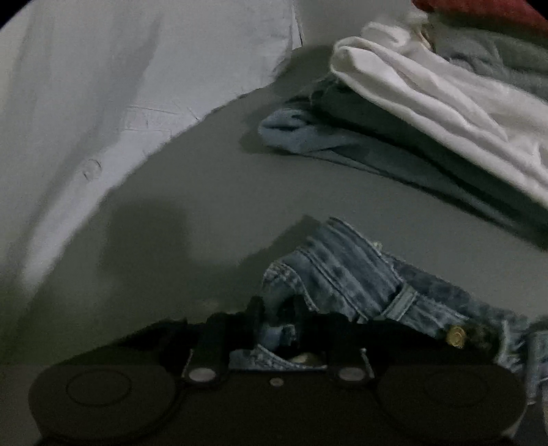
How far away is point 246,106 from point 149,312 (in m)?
0.30

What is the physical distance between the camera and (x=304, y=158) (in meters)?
0.26

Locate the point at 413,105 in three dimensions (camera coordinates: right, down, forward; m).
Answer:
(0.094, -0.086, 0.144)

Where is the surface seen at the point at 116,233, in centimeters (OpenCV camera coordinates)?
(-19.3, 0.2, 26.6)

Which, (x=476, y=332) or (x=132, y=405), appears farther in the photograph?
(x=476, y=332)

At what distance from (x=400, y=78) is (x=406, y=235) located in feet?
0.39

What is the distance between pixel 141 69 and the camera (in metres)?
0.26

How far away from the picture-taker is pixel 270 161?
0.867ft

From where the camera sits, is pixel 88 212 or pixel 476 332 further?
pixel 88 212

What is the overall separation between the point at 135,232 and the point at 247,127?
18.9 cm

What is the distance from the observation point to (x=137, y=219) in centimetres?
26.9

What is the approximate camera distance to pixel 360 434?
0.113ft

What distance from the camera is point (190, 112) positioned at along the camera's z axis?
353 mm

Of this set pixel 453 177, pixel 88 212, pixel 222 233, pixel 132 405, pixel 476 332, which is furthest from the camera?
pixel 88 212

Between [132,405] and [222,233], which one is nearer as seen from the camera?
[132,405]

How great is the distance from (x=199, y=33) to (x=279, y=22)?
0.502ft

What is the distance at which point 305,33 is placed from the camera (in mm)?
392

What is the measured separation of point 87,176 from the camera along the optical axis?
0.938ft

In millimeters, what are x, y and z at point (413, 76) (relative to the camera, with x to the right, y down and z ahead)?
(96, -109, 139)

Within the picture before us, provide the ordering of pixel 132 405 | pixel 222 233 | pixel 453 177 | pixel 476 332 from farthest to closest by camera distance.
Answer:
pixel 222 233
pixel 453 177
pixel 476 332
pixel 132 405

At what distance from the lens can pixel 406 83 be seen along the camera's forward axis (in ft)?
0.47

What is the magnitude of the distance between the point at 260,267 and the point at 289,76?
13.18 inches

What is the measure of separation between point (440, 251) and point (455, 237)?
2.0 centimetres
